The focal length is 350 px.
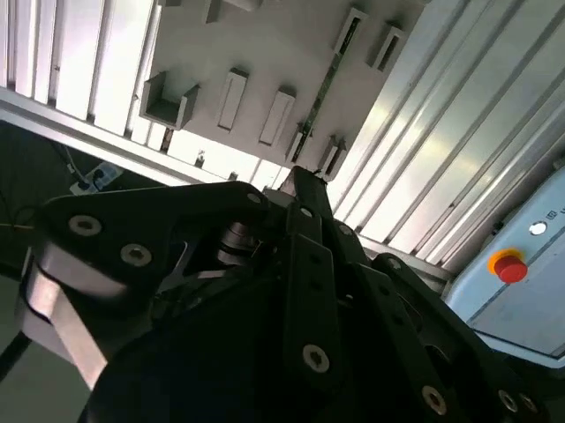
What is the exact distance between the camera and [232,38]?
308mm

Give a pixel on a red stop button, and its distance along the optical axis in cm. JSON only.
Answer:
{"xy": [509, 265], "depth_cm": 36.5}

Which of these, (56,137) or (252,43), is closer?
(252,43)

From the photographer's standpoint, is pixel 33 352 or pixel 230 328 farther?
pixel 33 352

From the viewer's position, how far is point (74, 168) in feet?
4.31

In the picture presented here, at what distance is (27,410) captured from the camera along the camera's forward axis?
4.054 ft

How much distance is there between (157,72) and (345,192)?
0.23 m

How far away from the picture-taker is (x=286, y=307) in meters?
0.07

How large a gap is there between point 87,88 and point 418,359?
382 mm

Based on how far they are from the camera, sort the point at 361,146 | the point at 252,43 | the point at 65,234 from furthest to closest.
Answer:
the point at 361,146, the point at 252,43, the point at 65,234

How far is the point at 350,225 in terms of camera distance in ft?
1.36

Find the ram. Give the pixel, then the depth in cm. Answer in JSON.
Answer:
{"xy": [324, 85], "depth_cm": 32.6}

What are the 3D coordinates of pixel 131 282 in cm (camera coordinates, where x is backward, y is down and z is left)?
(-6.6, 1.4, 2.8)

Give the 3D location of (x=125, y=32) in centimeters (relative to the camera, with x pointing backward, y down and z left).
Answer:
(-31.6, -16.3, 14.2)

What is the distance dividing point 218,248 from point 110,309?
0.04 metres

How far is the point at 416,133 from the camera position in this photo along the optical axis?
0.35 m

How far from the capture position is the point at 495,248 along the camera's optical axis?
14.79 inches

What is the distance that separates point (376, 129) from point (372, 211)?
9.8 centimetres

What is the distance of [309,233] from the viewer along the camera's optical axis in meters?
0.11
